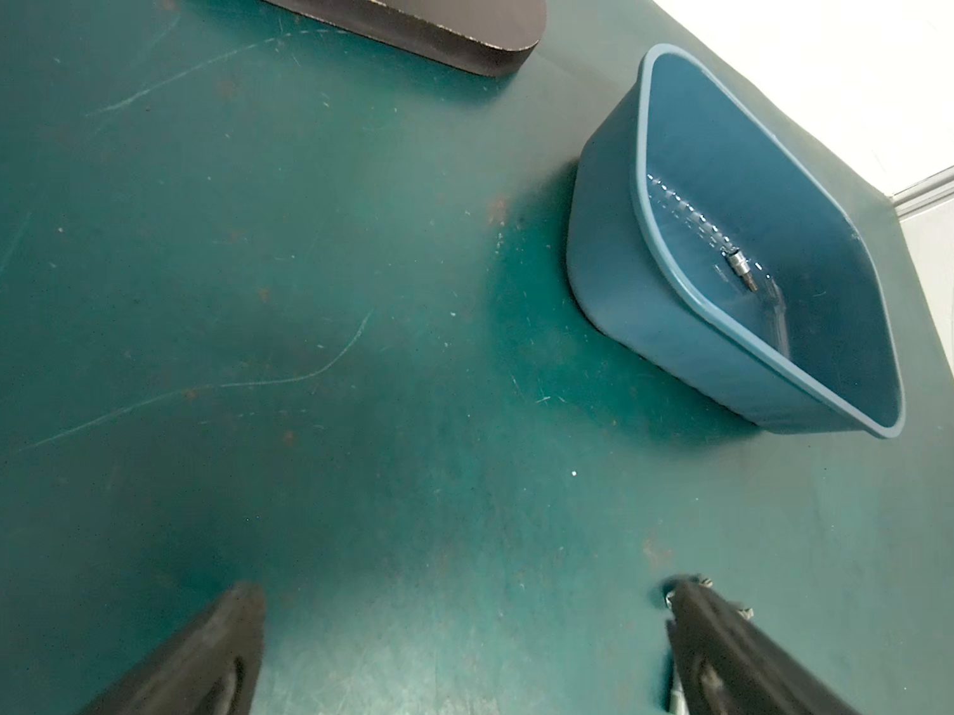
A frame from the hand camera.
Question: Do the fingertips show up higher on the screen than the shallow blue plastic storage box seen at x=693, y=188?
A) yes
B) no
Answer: B

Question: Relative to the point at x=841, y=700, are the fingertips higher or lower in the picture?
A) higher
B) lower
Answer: A

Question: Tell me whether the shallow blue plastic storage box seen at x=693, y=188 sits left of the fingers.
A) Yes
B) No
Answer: B

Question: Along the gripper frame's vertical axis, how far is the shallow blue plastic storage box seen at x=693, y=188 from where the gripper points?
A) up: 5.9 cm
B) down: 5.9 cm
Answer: A

